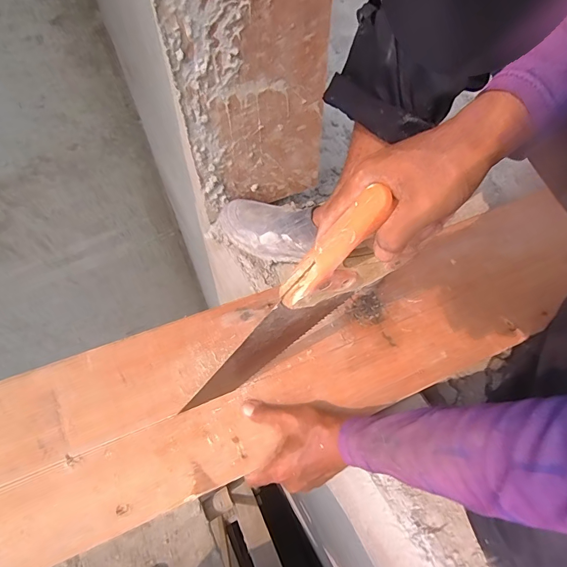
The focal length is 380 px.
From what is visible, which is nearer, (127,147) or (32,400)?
(32,400)

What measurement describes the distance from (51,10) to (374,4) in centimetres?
54.3

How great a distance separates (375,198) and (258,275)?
1.080 ft

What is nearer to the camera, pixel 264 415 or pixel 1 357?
pixel 264 415

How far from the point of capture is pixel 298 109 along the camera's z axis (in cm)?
53.2

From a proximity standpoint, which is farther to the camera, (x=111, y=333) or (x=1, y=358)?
(x=111, y=333)

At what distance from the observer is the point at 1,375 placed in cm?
116.8

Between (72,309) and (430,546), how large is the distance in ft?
3.654

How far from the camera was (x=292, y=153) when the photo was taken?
59.2 cm

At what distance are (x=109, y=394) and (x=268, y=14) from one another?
474 mm

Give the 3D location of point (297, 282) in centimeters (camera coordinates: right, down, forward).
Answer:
(1.2, -0.1, 33.3)

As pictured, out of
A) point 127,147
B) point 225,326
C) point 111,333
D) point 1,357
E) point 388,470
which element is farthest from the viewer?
point 111,333

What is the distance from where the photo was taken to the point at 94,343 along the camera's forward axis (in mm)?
1328

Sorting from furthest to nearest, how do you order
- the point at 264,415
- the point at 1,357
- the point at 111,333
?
the point at 111,333
the point at 1,357
the point at 264,415

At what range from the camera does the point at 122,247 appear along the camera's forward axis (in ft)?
3.548

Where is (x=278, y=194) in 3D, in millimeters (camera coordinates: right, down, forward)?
(-9, -151, 650)

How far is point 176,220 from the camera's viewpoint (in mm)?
1101

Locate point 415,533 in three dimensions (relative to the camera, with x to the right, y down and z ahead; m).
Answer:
(0.145, 0.276, 0.421)

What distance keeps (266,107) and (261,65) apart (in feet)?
0.184

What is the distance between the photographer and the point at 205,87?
1.508ft

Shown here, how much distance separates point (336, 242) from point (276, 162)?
33.6 centimetres

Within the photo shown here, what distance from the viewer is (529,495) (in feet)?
0.853

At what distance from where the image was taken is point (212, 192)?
59.1 centimetres
